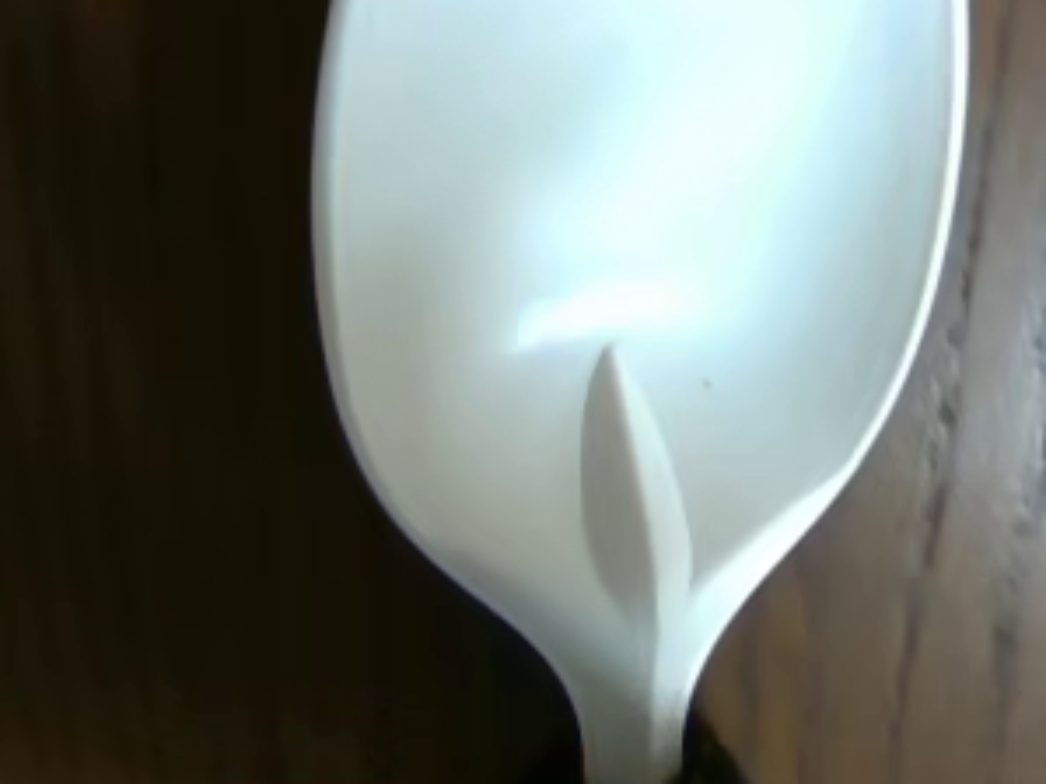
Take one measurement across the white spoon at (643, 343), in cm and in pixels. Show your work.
True size: about 3.9 cm
Edges: (327, 343), (914, 343)
Apparent size = 914 - 327 = 587 px
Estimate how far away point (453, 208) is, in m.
0.07
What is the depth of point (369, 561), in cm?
8.5
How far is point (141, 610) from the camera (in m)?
0.09
